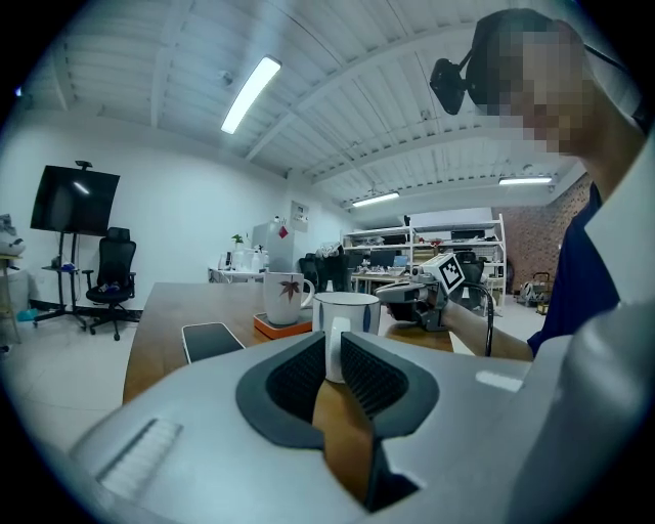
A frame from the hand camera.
distance camera to pixel x=365, y=236: 14 feet.
pixel x=446, y=232 camera distance: 11 feet.
depth offset pixel x=372, y=188 relative to pixel x=209, y=318: 11 feet.
greater camera distance (pixel x=270, y=194, pixel x=453, y=276): Pixel x=270, y=194.
pixel x=316, y=220 range from camera: 12 feet.
real distance pixel x=270, y=194 to pixel x=453, y=276: 11 feet.
